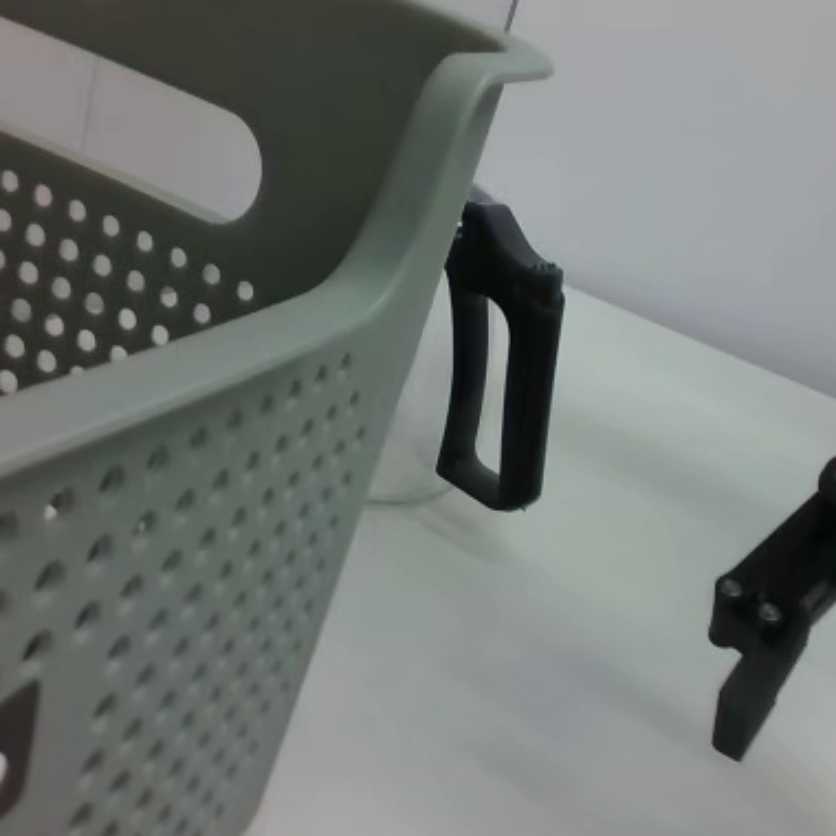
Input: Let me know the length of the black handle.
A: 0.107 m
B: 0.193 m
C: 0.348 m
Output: A
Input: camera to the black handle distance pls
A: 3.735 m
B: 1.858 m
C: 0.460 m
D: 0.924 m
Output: C
